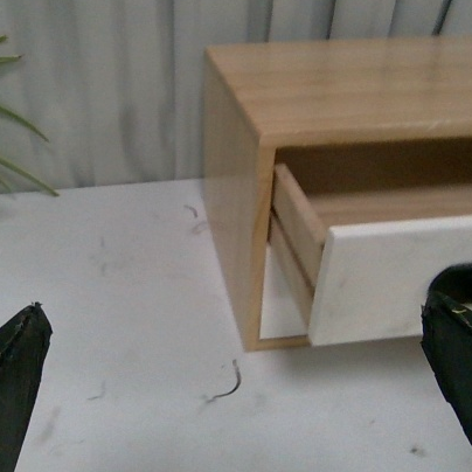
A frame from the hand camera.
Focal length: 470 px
[request] Relative to the gripper, how far over to the left or right is the drawer near 379,276? A rough figure will do.
[reply] right: 94 mm
[request] Measured only along the gripper's pointing direction, how far away from the fingertips is the drawer near 379,276? A rough figure will do.
[reply] 109 mm
